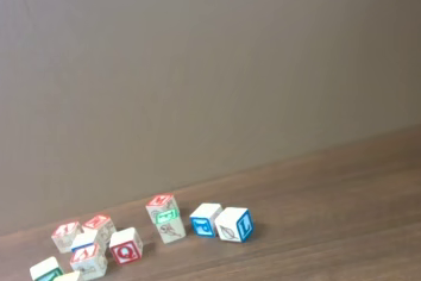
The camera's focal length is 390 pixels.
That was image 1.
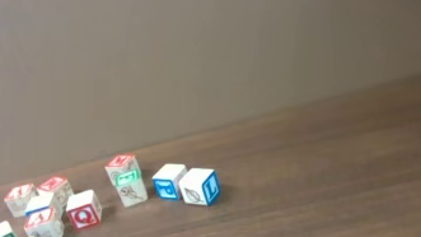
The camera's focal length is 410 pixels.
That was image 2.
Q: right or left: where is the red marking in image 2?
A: Left
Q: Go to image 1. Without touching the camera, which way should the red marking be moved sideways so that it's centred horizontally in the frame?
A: Right
